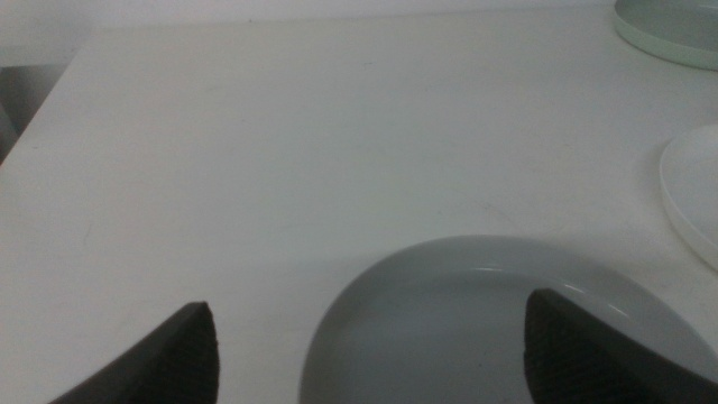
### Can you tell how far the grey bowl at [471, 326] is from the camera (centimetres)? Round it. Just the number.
25

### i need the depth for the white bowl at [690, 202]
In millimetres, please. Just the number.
321

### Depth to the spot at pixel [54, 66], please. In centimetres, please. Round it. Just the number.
59

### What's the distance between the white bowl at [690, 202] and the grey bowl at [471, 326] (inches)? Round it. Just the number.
7

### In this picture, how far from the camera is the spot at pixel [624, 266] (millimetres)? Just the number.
281

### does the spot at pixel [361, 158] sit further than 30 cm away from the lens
yes

